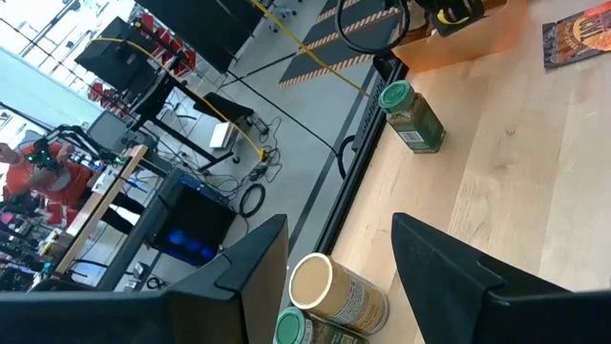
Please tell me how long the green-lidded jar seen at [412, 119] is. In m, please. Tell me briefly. around 0.116 metres
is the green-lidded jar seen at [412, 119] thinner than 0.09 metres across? yep
